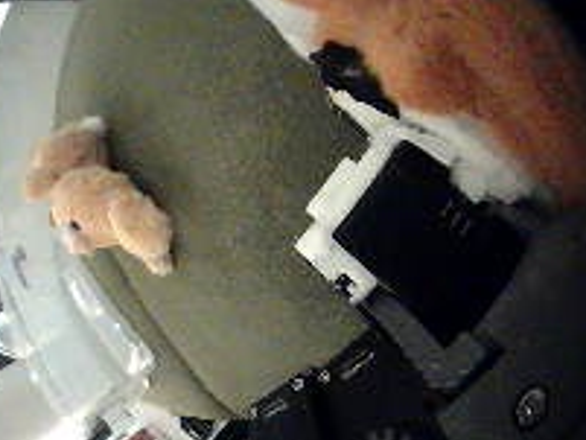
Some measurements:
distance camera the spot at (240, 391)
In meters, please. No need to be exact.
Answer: 0.21 meters
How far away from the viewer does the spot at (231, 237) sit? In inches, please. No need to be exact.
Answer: 6 inches
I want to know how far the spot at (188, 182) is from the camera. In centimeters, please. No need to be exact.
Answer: 15 centimeters
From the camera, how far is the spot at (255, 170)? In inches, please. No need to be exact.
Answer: 5 inches
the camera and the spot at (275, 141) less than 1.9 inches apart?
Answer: No
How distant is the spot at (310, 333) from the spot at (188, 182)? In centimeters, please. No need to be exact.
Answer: 14 centimeters
